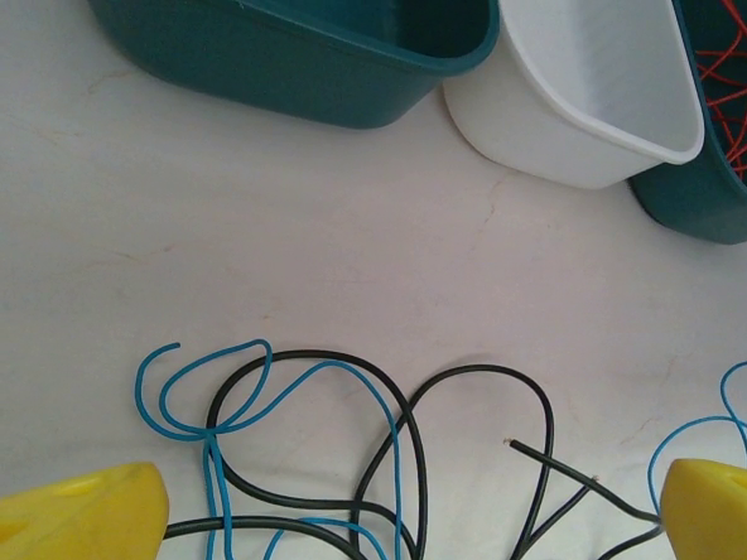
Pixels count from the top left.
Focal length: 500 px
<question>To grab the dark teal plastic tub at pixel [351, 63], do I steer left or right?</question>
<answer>Left, I think.</answer>
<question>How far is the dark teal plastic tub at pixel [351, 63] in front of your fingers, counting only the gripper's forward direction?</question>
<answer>The dark teal plastic tub at pixel [351, 63]: 5.2 inches.</answer>
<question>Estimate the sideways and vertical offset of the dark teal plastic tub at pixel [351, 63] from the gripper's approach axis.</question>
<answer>The alignment correction needed for the dark teal plastic tub at pixel [351, 63] in the gripper's frame is 0.9 inches to the left and 2.8 inches up.</answer>
